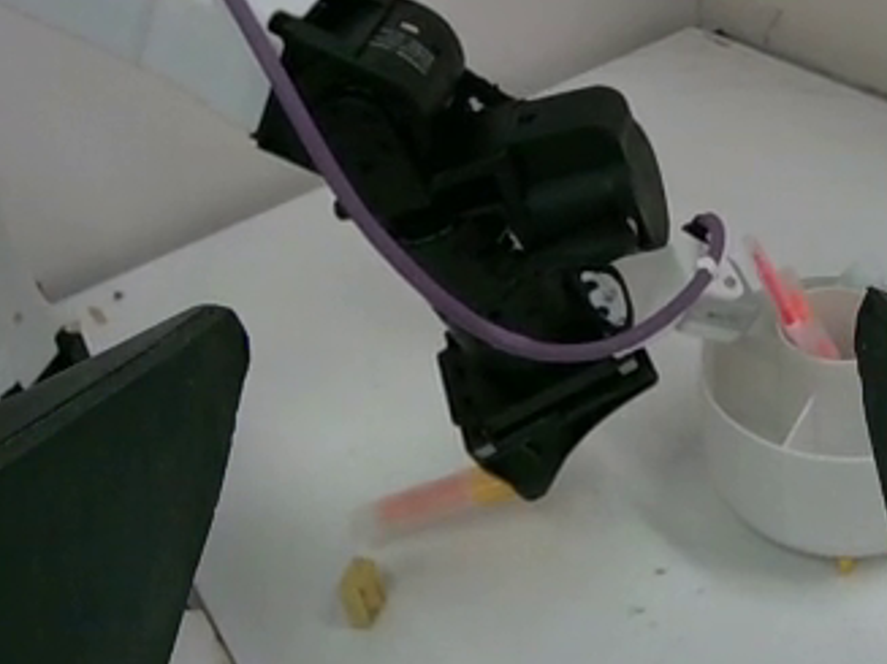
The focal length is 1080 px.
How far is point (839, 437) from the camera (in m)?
0.54
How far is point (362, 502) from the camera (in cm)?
64.4
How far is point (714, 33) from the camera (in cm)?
115.4
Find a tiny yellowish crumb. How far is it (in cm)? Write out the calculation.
Pixel: (359, 584)
Opposite edges: (363, 559), (363, 627)
Size in the image = 627 - 559 = 68 px
Physical size ≈ 3.5 cm
Distance = focal length × physical size / size in the image = 1080 × 3.5 / 68 = 55.6 cm
